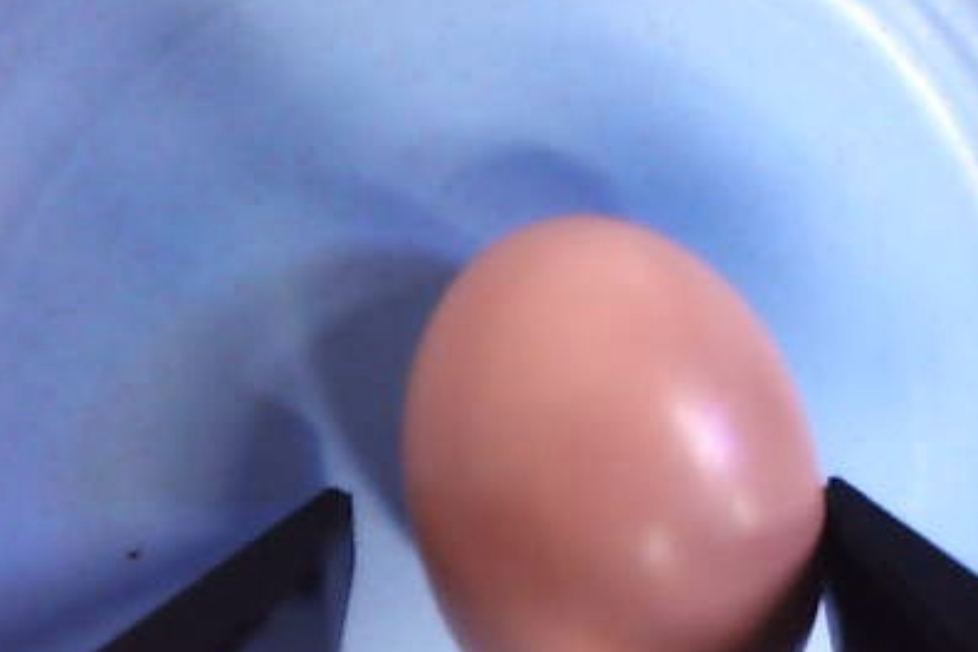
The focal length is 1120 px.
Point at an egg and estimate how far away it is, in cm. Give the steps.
Location: (616, 485)
Edges: (425, 559), (807, 423)
Apparent size = √((807 − 425)² + (559 − 423)²) = 405 px
Real size ≈ 4.2 cm
Depth = focal length × real size / apparent size = 1120 × 4.2 / 405 = 11.6 cm
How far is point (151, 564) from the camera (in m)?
0.132
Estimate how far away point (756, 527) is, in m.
0.108
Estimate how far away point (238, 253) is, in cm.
13.9
